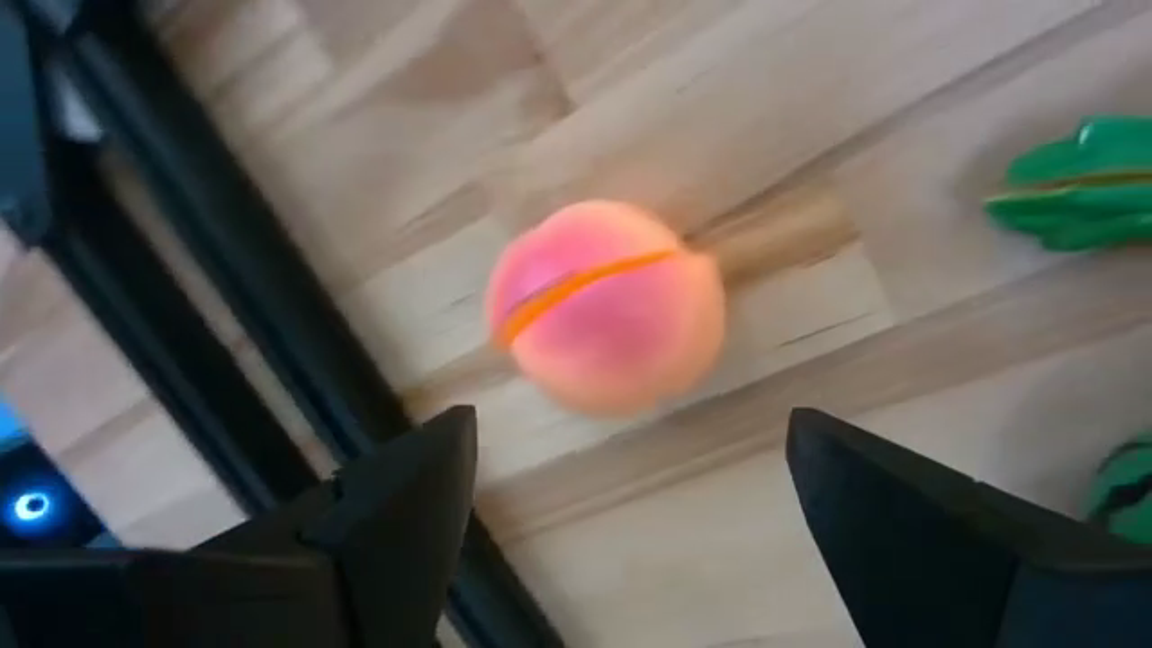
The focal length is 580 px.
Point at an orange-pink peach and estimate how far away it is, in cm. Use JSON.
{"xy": [605, 296], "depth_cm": 12.5}
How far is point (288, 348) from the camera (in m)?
0.183
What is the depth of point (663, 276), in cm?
12.7
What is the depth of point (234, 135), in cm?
18.5
